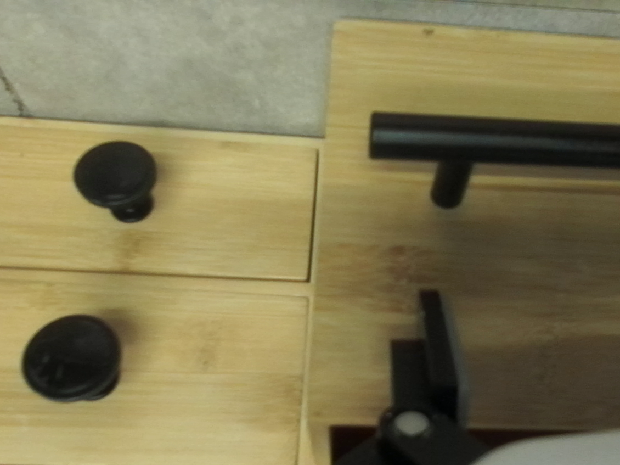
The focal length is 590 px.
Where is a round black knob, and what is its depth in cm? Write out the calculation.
Position in the image: (115, 174)
Edge pixels: (83, 154), (152, 197)
Span in pixels = sqrt((152 - 83)^2 + (197 - 154)^2) = 81 px
Real span: about 3.0 cm
Depth = focal length * real span / span in pixels = 590 * 3.0 / 81 = 21.9 cm
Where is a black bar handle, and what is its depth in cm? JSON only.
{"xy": [587, 143], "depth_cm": 15.3}
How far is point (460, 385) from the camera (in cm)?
11.4
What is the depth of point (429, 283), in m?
0.165
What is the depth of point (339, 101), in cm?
19.3
